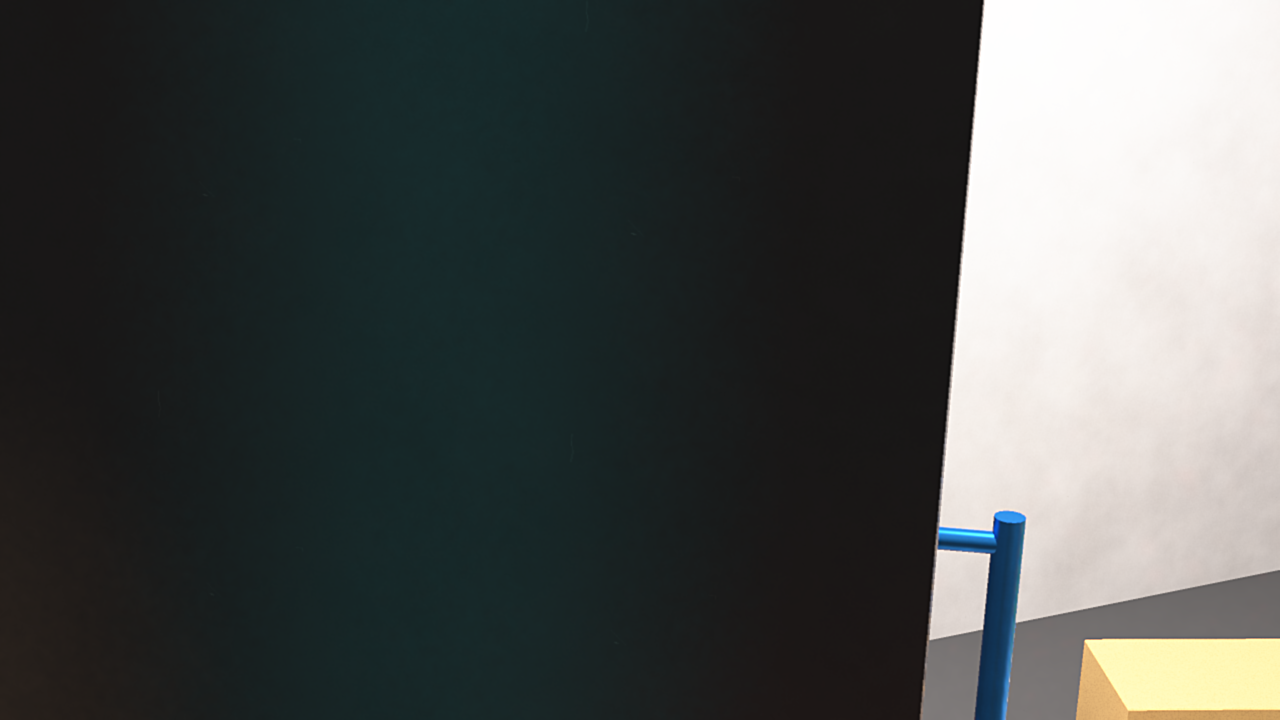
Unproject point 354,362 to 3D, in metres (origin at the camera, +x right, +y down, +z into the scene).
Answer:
(-0.068, 0.001, 0.566)

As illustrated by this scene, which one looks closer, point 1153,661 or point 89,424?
point 89,424

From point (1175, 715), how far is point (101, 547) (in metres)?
0.873

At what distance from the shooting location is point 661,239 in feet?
1.780

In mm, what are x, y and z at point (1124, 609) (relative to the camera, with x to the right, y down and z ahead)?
(330, 170, 1623)

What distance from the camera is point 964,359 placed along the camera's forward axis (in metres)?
1.505

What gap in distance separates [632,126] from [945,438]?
101 mm

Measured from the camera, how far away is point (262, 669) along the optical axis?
1.959 feet

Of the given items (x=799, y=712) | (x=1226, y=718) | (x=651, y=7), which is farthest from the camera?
(x=1226, y=718)

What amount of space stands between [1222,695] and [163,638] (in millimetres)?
886

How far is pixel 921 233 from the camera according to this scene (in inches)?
20.90

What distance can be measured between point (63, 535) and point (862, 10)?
0.240 metres

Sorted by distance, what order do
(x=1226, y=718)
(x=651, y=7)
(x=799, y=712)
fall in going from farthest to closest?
(x=1226, y=718) → (x=799, y=712) → (x=651, y=7)

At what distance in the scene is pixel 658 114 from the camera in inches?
21.01

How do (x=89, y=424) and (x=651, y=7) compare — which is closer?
(x=651, y=7)

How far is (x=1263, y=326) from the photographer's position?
161.8 centimetres

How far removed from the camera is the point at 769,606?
0.566 metres

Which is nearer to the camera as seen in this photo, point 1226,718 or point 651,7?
point 651,7

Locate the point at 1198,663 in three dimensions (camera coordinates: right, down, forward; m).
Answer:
(0.326, 0.177, 1.391)

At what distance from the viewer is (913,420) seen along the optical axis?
54.5 centimetres

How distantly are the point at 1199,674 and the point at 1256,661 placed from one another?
0.142 ft

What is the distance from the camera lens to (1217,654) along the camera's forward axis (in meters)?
1.404

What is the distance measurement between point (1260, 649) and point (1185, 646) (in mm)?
45
